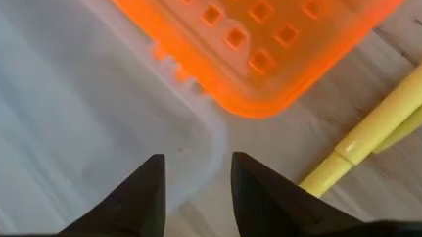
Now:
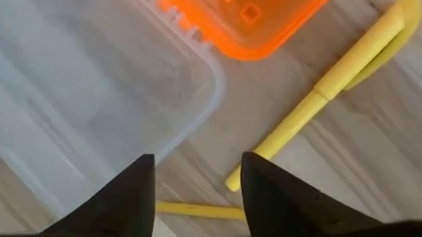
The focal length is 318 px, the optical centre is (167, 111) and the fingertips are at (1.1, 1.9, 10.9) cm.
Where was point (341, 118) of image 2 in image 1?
[368, 184]
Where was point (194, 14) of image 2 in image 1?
[193, 63]
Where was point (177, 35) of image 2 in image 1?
[170, 87]
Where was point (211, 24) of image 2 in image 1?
[213, 75]
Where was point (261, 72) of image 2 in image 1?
[273, 130]
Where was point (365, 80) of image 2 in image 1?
[400, 142]
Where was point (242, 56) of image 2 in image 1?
[249, 111]
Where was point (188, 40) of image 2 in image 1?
[183, 93]
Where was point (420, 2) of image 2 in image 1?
out of view
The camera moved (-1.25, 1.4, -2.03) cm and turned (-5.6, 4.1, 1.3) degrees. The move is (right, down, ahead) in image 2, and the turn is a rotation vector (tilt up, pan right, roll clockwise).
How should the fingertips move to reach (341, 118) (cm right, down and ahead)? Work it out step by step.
In image 1: (368, 184)
Lens distortion: small
Without the rotation = (368, 184) rotated by (5.6, -4.1, -1.3) degrees = (336, 146)
Parallax in y = 146 - 118 = 28 px
Pixels from centre = 146 - 111 = 35 px
Depth = (focal length * move down - pixels from centre * move ahead) / parallax = (318 * 1.4 - 35 * (-2.03)) / 28 = (445.2 - (-71.05)) / 28 = 516.25 / 28 = 18.4 cm
Right of the camera = (x - centre x) * depth / focal length = (341 - 167) * 18.4 / 318 = 10.1 cm
Down from the camera = (y - centre y) * depth / focal length = (118 - 111) * 18.4 / 318 = 0.4 cm
Offset = (right, down, depth) - fingertips = (10.1, 0.4, 18.4) - (1.1, 1.9, 10.9) = (9.0, -1.5, 7.5) cm
Between the fingers? no
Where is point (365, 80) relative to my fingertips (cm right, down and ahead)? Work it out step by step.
In image 1: (400, 142)
Lens distortion: small
Without the rotation = (400, 142) rotated by (5.6, -4.1, -1.3) degrees = (366, 105)
Parallax in y = 105 - 80 = 25 px
Pixels from centre = 105 - 111 = -6 px
Depth = (focal length * move down - pixels from centre * move ahead) / parallax = (318 * 1.4 - (-6) * (-2.03)) / 25 = (445.2 - 12.18) / 25 = 433.02 / 25 = 17.3 cm
Right of the camera = (x - centre x) * depth / focal length = (365 - 167) * 17.3 / 318 = 10.8 cm
Down from the camera = (y - centre y) * depth / focal length = (80 - 111) * 17.3 / 318 = -1.7 cm
Offset = (right, down, depth) - fingertips = (10.8, -1.7, 17.3) - (1.1, 1.9, 10.9) = (9.7, -3.6, 6.4) cm
Between the fingers? no
